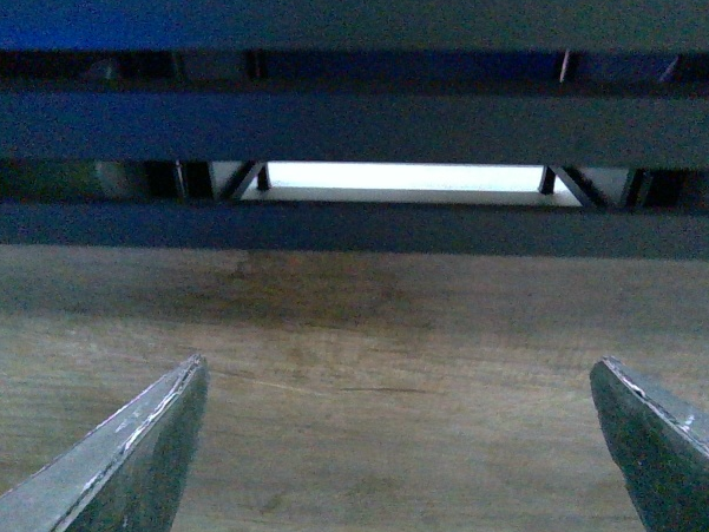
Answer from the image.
Operator: Would you say the spot at pixel (86, 354) is behind the spot at pixel (144, 409), depth-wise, from the camera's view?
Robot: yes
Operator: What's the distance from my viewpoint to the spot at pixel (57, 315)?
Robot: The spot at pixel (57, 315) sits about 25.3 cm away.
Operator: What is the distance between the camera and the spot at pixel (76, 288)?
Robot: Its depth is about 24.4 cm.
Operator: How far from the brown wood-grain panel at (358, 368) is the spot at pixel (57, 315)?
Robot: roughly 16.5 cm
Operator: The brown wood-grain panel at (358, 368) is how far from the camera?
Robot: Around 25.8 cm.
Operator: What distance separates the spot at pixel (77, 361) from the camera?
Robot: 26.4 cm from the camera.
Operator: What's the as-the-crow-flies distance from the spot at pixel (368, 295) to the spot at pixel (77, 361)?
Robot: 17.0 cm or so.
Operator: Where along the depth axis is the spot at pixel (12, 368), counting from the camera?
Robot: Looks like 26.9 cm.
